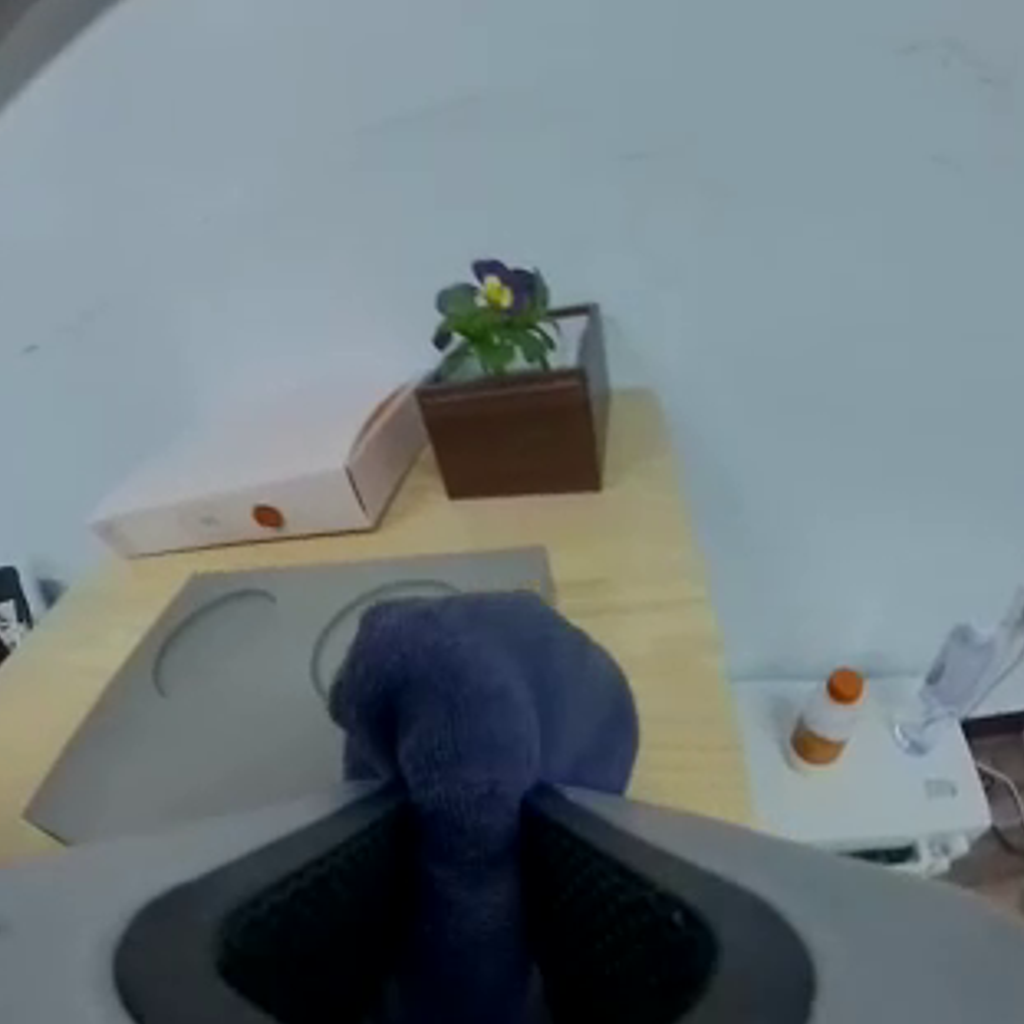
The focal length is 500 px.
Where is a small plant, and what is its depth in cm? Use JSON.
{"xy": [498, 321], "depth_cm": 33.6}
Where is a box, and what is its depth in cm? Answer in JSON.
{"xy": [307, 462], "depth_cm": 37.4}
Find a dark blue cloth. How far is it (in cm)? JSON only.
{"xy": [469, 702], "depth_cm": 9.8}
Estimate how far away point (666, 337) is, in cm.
47.3
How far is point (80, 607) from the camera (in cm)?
42.2
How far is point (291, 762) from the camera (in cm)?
18.3
